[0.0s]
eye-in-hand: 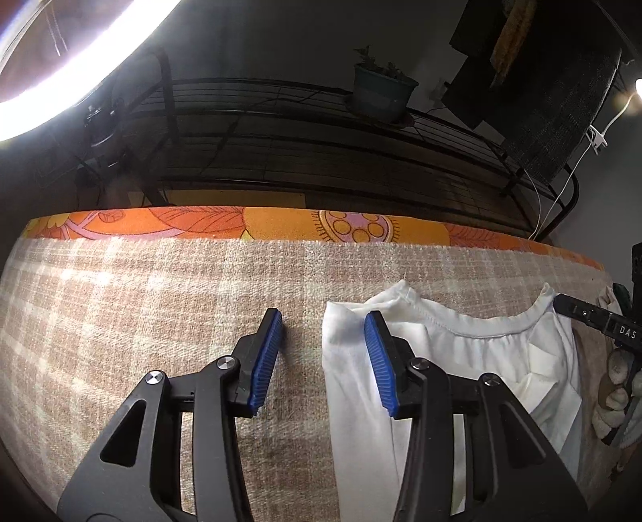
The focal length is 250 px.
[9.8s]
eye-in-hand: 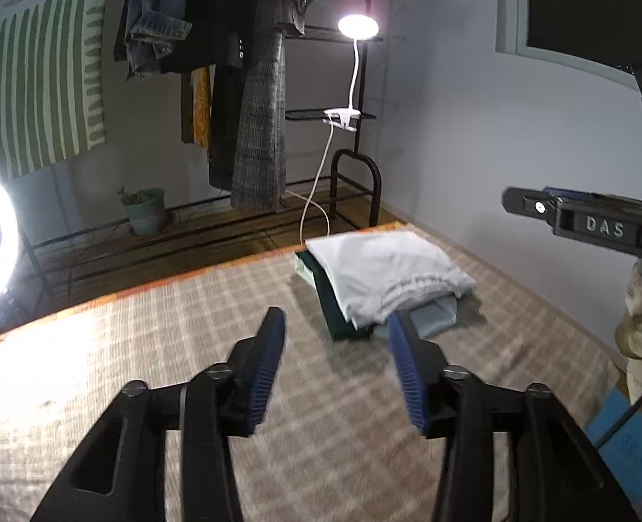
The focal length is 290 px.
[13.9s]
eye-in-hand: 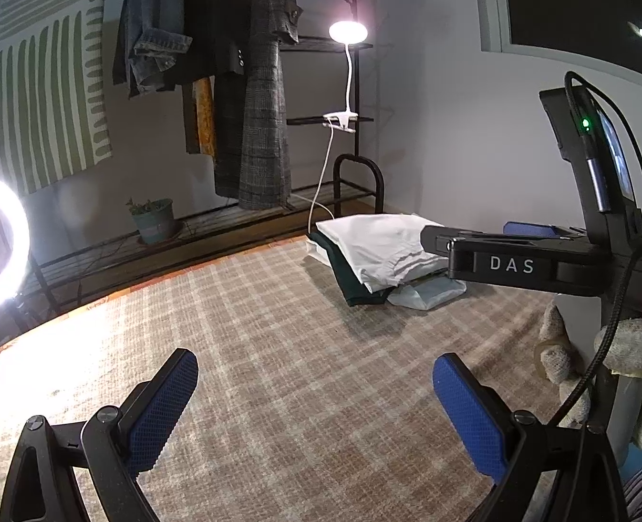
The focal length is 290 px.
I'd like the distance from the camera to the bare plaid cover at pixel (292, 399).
30.0 cm

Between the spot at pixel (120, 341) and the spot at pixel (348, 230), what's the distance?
42.3 cm

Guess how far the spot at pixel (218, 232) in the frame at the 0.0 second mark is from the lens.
14.9 cm

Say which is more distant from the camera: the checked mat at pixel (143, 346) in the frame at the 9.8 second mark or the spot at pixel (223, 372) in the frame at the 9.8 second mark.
the checked mat at pixel (143, 346) in the frame at the 9.8 second mark

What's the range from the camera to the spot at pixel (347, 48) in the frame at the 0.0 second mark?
74.9 cm

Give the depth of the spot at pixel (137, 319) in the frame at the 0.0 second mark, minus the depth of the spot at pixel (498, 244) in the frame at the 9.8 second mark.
-97.2 cm

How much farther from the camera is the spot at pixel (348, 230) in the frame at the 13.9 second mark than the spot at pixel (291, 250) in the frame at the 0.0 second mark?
35.6 cm

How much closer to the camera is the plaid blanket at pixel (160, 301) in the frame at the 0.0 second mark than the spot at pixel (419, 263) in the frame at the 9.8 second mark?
39.0 cm

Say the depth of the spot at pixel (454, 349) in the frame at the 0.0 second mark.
13.5 cm

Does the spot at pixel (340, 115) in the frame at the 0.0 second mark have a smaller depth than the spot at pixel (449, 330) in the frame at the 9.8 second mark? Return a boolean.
false

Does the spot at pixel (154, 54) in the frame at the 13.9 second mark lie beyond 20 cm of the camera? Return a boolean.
true

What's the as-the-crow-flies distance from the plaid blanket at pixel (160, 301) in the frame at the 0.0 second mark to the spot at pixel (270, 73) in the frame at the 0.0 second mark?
107.4 cm

